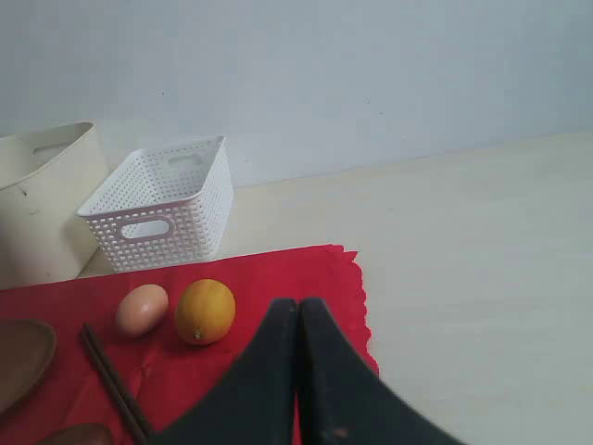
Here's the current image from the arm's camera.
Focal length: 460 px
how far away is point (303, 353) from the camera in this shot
About 3.7 in from the camera.
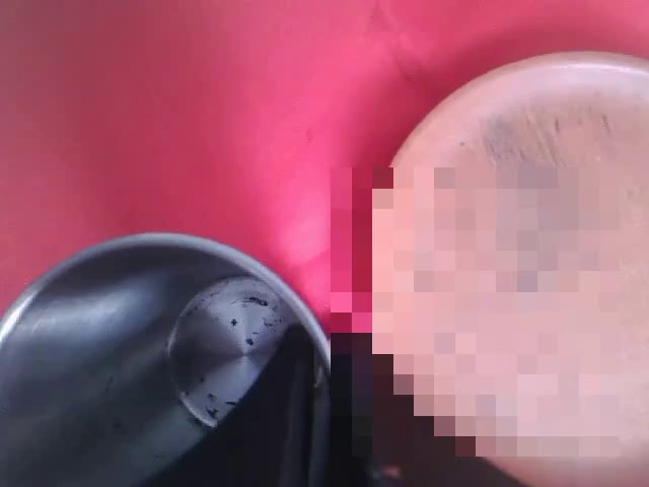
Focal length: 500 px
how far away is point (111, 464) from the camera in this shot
About 4.8 in from the camera.
